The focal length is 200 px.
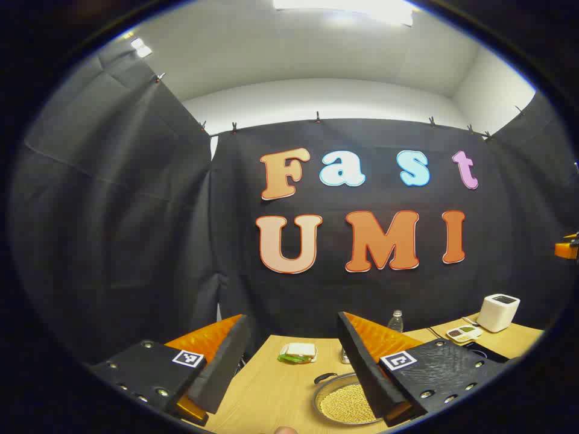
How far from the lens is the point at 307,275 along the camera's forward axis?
907 mm

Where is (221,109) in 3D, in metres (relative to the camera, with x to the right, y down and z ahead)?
(-0.657, -1.175, 1.502)

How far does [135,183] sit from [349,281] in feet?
3.512

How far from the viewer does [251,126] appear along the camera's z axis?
1.315 m

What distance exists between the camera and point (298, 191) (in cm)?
101.7

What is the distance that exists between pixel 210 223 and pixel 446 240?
1.352m

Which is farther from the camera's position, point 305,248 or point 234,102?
point 234,102

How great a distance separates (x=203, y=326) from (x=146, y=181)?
822 mm

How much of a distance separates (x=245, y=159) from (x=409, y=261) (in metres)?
1.162

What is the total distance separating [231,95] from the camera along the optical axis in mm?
1550

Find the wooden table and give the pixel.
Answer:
(276,392)

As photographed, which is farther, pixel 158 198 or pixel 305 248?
pixel 305 248

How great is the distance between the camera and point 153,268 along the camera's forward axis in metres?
0.605

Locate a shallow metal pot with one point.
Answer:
[345,402]

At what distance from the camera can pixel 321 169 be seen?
40.04 inches

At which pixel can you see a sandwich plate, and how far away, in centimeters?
[300, 352], 54.4 centimeters

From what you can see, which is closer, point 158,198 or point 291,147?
point 158,198

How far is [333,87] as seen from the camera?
4.291ft

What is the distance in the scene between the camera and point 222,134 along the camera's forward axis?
1.316m

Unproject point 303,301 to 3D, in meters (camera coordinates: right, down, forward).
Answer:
(0.066, 0.484, 0.883)
